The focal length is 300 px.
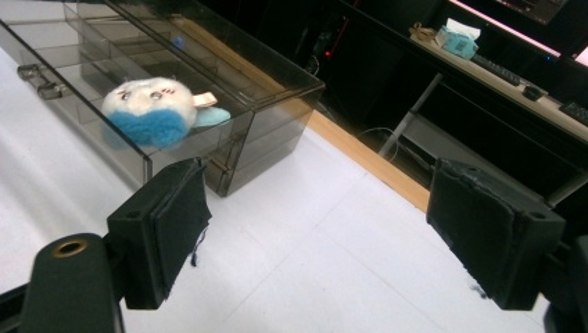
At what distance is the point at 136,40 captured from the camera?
31.8cm

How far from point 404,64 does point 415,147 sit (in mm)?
454

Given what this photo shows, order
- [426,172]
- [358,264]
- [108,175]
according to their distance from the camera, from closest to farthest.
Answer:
[108,175] → [358,264] → [426,172]

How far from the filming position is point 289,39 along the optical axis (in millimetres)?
1574

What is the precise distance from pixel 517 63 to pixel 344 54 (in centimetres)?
86.1

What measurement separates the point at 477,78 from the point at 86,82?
3.365ft

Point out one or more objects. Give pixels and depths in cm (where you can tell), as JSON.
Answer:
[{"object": "plush toy", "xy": [154, 113], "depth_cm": 19.9}, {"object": "box wall", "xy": [229, 82]}]

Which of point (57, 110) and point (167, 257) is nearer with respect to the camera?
point (167, 257)

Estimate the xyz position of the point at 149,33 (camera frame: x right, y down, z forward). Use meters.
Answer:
(-0.129, -0.118, 0.267)

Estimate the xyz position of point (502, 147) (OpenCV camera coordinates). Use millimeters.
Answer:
(1005, -88, 1438)

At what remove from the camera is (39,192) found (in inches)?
9.24

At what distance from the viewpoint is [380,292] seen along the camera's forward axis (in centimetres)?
28.3

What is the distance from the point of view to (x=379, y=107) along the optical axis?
169.5 centimetres

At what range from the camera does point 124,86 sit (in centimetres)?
21.2

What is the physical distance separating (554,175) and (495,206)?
1.715 meters

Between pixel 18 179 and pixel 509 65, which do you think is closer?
pixel 18 179

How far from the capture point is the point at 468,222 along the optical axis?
3.21 inches

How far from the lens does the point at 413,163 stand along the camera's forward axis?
1.906 metres
